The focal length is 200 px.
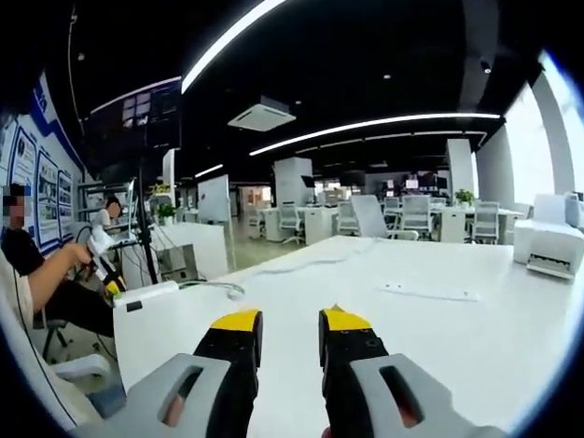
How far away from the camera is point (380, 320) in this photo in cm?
32.8

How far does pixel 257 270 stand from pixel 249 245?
3728 mm

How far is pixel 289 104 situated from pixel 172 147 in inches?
117.54

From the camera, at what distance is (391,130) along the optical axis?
4.15 metres

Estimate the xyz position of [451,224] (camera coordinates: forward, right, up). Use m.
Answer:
(2.144, 2.309, -0.064)

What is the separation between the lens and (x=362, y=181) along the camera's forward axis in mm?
4096

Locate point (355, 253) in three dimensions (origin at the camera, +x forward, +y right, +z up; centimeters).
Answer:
(79.3, 27.0, -14.7)

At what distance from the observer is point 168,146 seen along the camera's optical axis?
0.68m

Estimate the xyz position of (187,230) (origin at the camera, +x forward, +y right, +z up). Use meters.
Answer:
(1.981, -1.162, -0.127)

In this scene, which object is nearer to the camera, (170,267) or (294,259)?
(294,259)

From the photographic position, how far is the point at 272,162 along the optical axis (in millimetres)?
5313

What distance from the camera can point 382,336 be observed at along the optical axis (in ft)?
0.90

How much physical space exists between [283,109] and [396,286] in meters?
3.27

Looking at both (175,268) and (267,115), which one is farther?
(267,115)

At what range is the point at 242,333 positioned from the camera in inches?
3.07

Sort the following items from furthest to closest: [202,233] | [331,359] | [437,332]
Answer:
[202,233] > [437,332] > [331,359]

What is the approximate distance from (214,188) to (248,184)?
261.5cm

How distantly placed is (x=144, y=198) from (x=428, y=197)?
10.478 ft

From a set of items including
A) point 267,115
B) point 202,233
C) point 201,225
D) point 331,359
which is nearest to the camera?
point 331,359

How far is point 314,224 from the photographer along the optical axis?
12.295 feet

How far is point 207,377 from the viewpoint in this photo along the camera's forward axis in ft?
0.15

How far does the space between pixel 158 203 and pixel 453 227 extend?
4688 mm

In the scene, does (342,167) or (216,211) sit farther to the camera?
(342,167)
